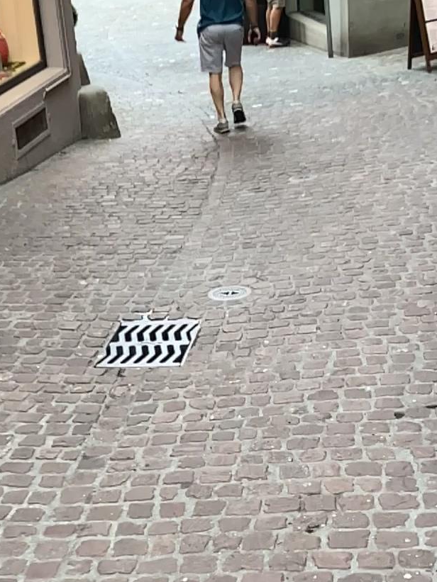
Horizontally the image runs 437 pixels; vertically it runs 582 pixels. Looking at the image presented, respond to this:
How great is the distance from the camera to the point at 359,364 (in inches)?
167

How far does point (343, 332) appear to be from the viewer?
15.0 feet

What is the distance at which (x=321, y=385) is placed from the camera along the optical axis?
160 inches

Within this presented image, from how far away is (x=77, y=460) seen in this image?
362 centimetres

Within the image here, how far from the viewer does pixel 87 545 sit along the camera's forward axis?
3.08 metres

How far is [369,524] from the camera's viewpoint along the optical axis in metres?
3.06

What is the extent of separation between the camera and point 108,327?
16.1ft
